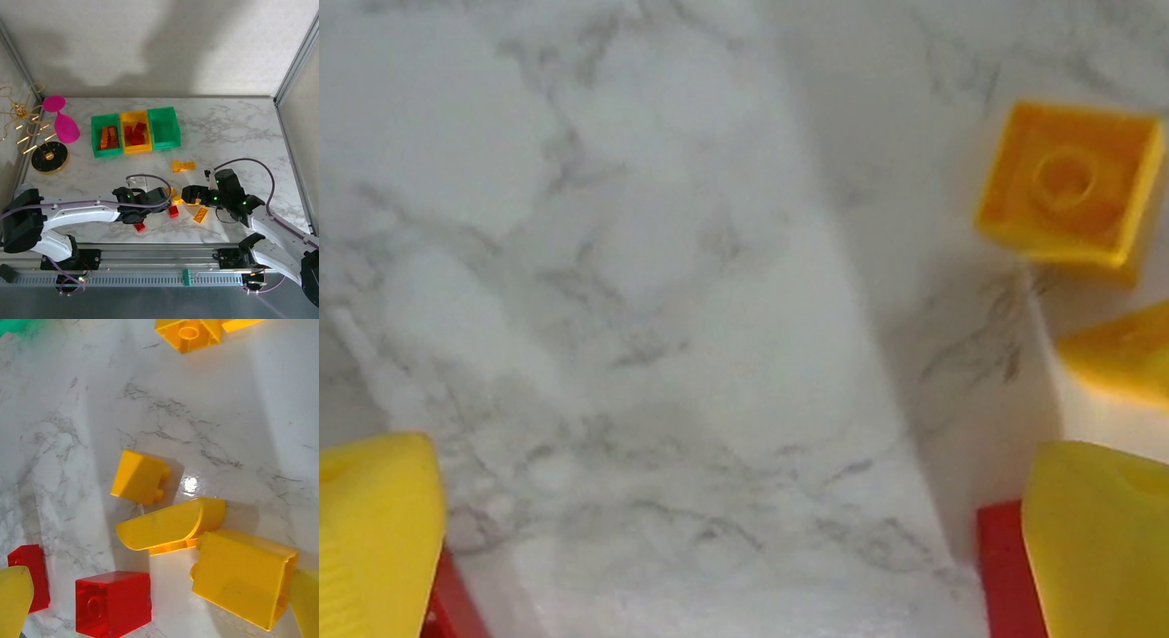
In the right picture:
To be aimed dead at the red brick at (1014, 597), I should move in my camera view down.
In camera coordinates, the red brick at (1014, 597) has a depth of 6.6in.
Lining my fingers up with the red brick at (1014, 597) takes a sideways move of 2.4in to the right.
